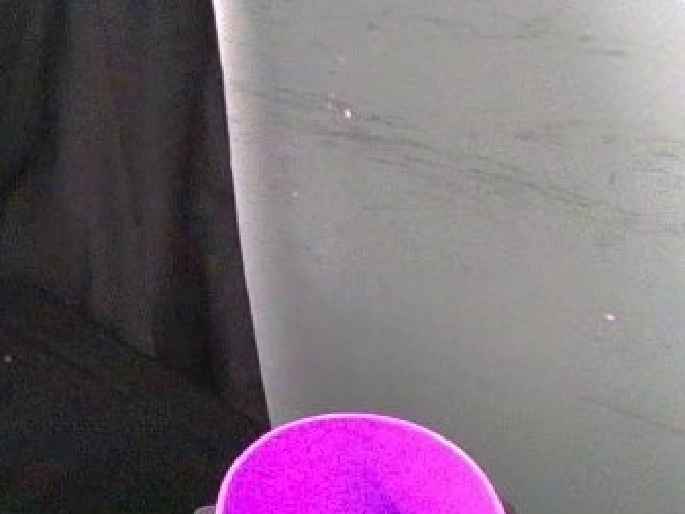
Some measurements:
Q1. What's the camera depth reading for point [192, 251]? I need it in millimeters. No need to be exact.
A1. approximately 955mm

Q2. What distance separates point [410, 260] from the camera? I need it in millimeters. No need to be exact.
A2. approximately 876mm

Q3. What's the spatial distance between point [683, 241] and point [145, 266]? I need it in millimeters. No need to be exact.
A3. approximately 613mm

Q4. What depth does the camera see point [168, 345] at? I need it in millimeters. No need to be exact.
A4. approximately 1005mm

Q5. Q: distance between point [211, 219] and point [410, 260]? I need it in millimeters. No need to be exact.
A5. approximately 236mm

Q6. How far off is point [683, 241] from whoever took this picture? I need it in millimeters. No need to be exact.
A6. approximately 671mm

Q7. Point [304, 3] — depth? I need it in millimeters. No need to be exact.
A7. approximately 870mm

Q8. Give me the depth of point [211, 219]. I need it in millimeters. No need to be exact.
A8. approximately 925mm

